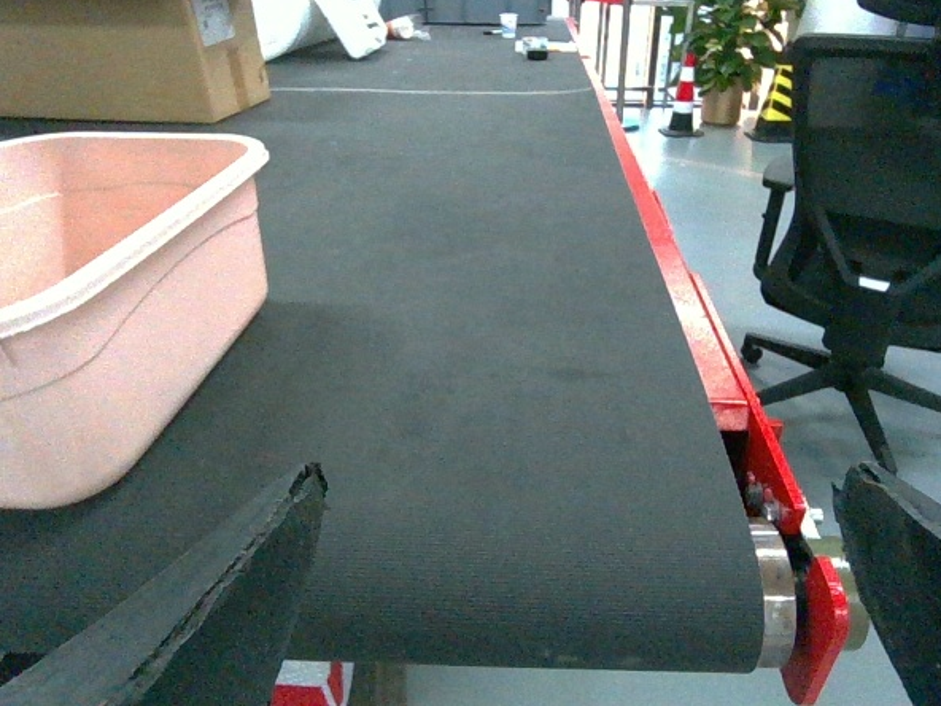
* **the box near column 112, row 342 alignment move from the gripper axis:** 24 centimeters to the left; 11 centimeters down
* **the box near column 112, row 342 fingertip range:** 35 centimeters
